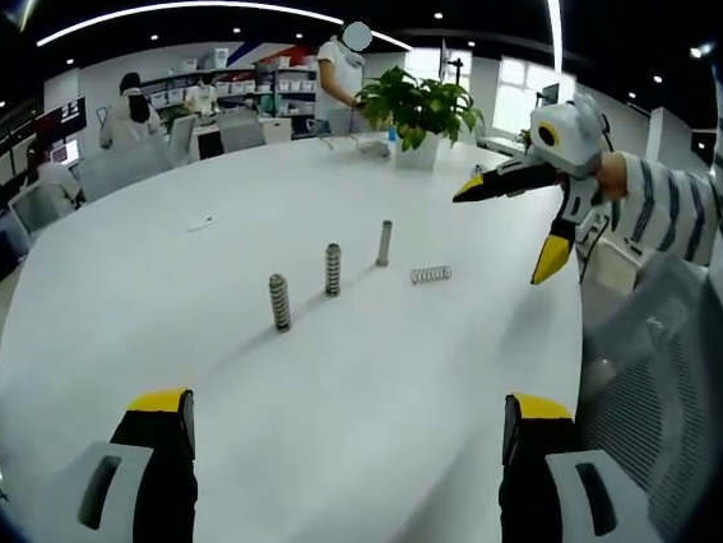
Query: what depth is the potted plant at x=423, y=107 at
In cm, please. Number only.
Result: 66.6
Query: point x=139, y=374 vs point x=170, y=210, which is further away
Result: point x=170, y=210
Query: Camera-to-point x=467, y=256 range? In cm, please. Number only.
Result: 37.9
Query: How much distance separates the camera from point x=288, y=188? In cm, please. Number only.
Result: 56.8
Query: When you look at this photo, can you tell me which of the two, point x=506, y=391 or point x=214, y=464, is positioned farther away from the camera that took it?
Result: point x=506, y=391
